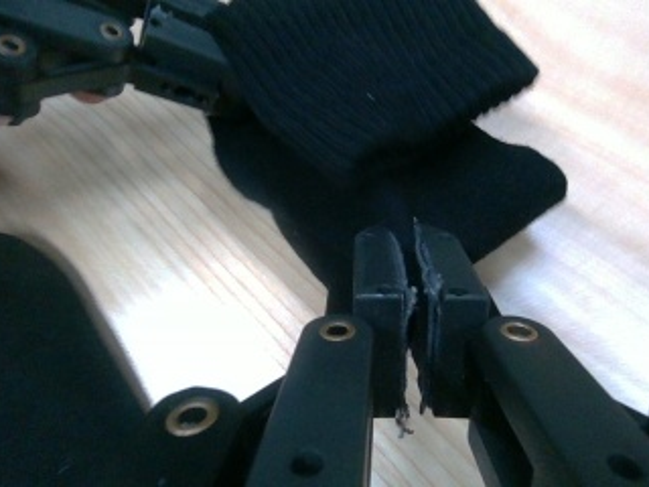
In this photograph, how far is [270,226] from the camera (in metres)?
0.161

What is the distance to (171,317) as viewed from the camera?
0.153 metres

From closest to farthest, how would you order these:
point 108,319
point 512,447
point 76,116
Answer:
point 512,447 → point 108,319 → point 76,116

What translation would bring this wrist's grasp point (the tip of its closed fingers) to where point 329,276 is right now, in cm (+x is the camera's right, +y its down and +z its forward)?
(-1.6, 0.3, 1.3)

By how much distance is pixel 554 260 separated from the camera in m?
0.135

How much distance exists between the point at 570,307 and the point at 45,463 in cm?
16.3

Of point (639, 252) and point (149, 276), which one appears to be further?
point (149, 276)

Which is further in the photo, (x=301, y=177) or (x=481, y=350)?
(x=301, y=177)

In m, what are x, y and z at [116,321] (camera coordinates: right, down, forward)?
(-0.071, 0.027, 0.157)

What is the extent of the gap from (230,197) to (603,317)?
0.435 feet

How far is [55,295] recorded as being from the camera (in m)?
0.158

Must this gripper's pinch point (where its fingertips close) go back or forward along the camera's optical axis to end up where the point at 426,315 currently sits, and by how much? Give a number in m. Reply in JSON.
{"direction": "back", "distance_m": 0.035}

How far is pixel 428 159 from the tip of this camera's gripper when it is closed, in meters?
0.033

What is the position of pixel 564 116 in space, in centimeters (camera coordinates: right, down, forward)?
(8.9, -4.7, 15.6)

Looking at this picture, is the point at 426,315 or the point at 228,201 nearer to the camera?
the point at 426,315

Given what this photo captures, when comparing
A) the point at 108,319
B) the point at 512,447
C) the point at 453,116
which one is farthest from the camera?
the point at 108,319

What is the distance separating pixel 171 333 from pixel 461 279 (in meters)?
0.109

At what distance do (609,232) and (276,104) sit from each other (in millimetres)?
112

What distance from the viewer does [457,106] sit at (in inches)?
3.85

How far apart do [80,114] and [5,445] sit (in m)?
0.135

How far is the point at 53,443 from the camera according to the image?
0.137 meters

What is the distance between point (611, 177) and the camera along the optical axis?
0.143 metres

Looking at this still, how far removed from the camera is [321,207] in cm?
11.6

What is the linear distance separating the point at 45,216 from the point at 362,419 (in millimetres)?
175

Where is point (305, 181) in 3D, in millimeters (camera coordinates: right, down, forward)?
(-5, -17, 120)

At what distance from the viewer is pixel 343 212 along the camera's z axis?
4.45 inches

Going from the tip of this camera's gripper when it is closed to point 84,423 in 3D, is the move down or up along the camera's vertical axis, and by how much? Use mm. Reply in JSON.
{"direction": "down", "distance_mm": 48}
